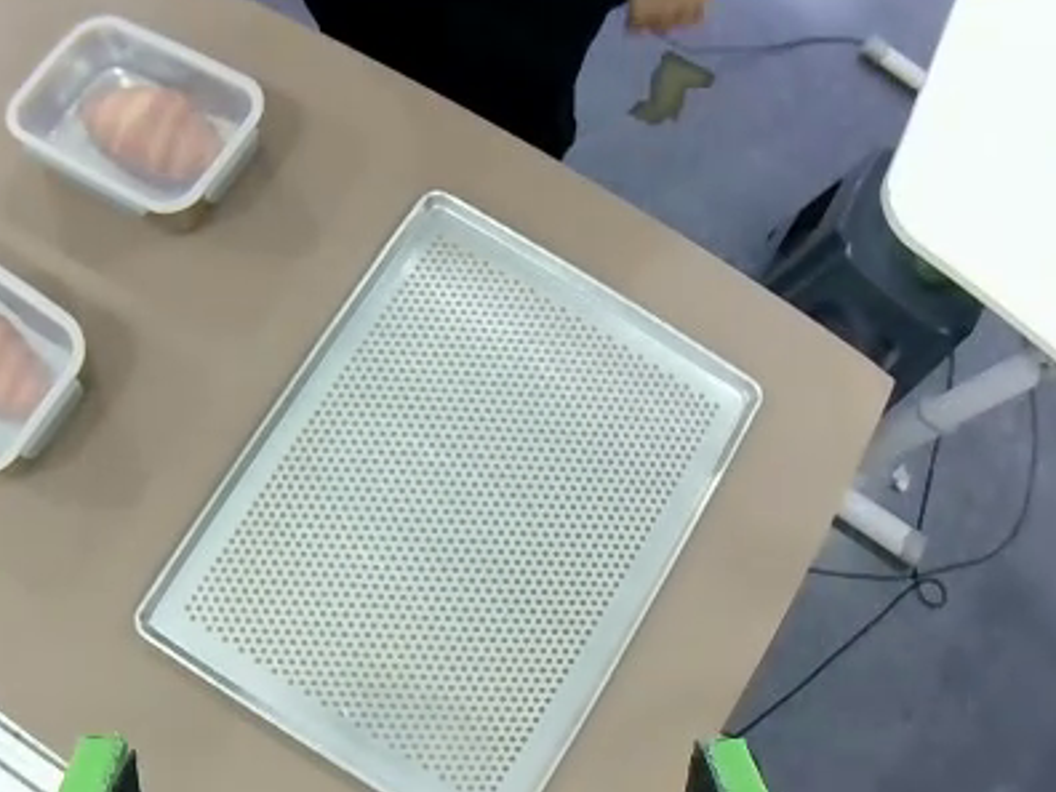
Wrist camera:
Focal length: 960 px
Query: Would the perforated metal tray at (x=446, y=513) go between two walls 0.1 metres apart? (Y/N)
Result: N
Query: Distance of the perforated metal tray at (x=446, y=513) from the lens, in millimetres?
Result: 693 millimetres
